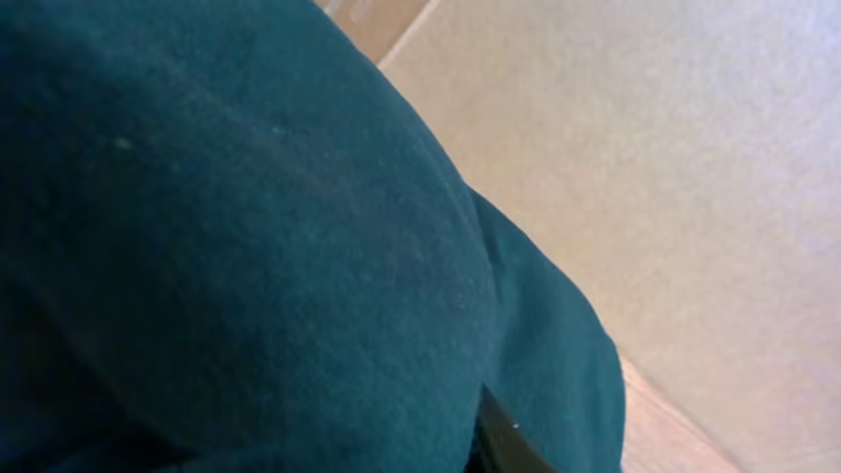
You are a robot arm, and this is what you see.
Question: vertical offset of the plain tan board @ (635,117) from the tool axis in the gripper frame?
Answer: 0.2 in up in the tool frame.

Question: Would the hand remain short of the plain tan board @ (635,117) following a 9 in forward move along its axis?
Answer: Yep.

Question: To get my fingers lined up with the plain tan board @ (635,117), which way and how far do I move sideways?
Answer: My estimate is 7.1 in right.

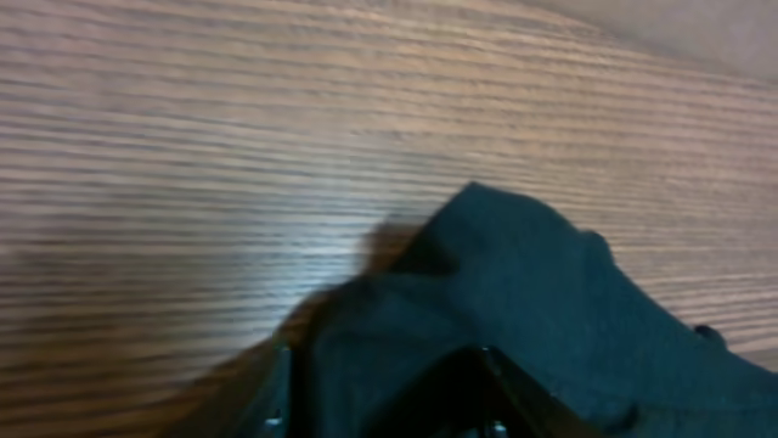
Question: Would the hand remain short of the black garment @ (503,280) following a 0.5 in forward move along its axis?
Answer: Yep.

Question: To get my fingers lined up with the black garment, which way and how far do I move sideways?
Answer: My estimate is 1.4 in right.

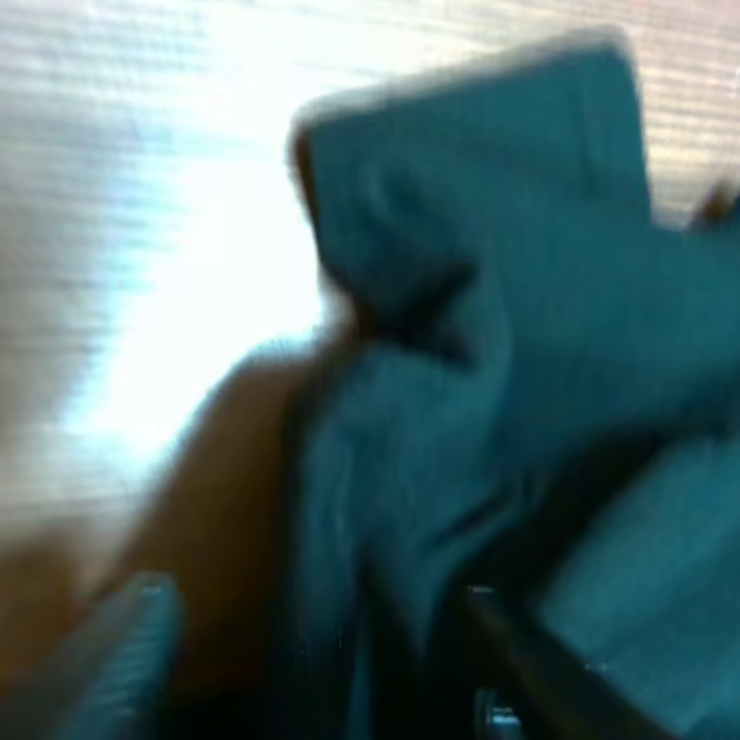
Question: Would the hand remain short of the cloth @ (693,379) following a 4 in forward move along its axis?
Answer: Nope.

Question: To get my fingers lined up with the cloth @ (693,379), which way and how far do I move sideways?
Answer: My estimate is 3.5 in right.

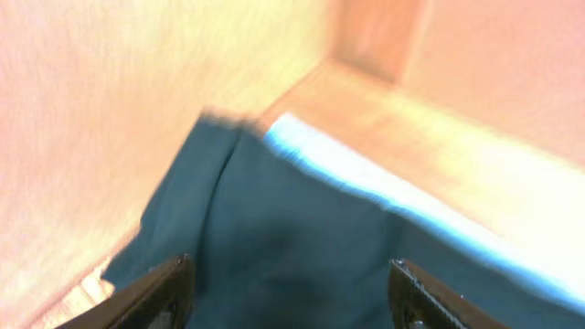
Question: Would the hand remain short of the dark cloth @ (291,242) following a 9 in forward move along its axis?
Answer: Nope.

